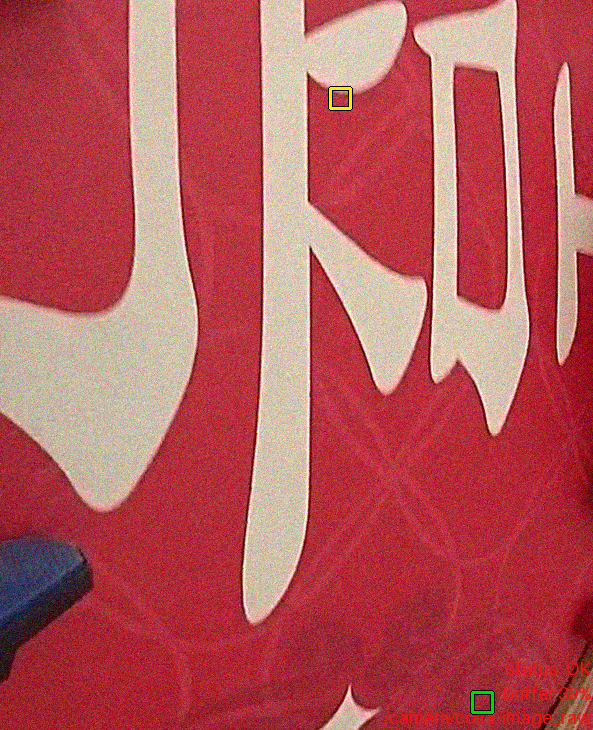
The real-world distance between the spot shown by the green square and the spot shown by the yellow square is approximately 212 mm.
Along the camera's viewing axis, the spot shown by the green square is 225 mm out.
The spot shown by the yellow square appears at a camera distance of 144 mm.
